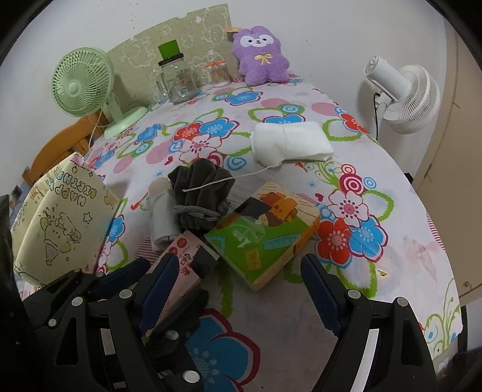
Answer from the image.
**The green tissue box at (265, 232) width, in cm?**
6.9 cm

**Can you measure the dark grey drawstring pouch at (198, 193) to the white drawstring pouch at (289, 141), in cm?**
10.7 cm

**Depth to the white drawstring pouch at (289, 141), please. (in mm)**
179 mm

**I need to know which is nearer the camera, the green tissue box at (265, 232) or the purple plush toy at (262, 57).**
the green tissue box

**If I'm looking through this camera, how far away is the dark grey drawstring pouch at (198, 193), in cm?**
14.4 cm

